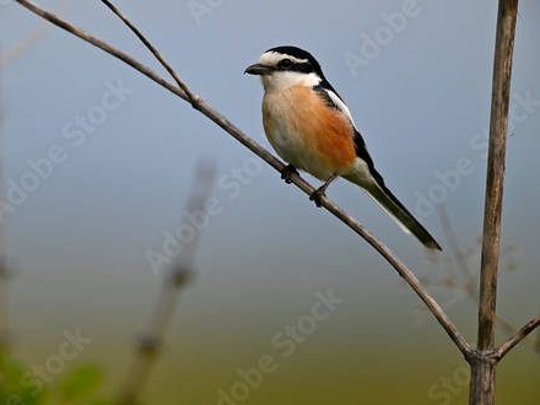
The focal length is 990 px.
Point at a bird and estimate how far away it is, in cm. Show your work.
Pixel: (320, 131)
Endpoints: (259, 58), (438, 249)
Size in pixels = √((438 − 259)² + (249 − 58)²) = 262 px
True size ≈ 16.0 cm
Depth = focal length × true size ÷ size in pixels = 990 × 16.0 ÷ 262 = 60.5 cm
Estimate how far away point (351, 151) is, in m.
0.61
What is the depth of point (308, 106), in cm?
59.9
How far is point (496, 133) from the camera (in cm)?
36.5
